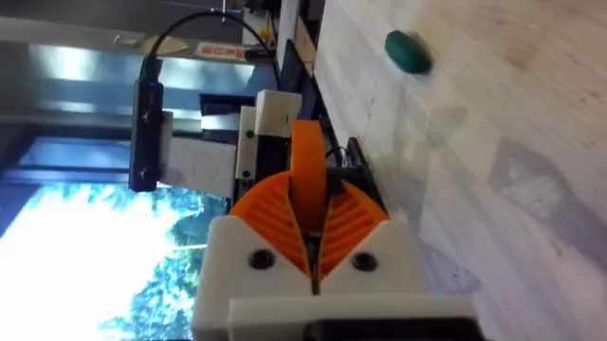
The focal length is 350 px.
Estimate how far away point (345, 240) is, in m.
0.160
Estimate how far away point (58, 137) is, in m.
3.523
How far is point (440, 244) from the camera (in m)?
0.337
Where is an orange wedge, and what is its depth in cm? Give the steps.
Location: (307, 175)
Edge pixels: (290, 177), (325, 177)
Span in pixels = 325 - 290 = 35 px
Actual span: about 1.9 cm
Distance = focal length * actual span / span in pixels = 350 * 1.9 / 35 = 19.0 cm
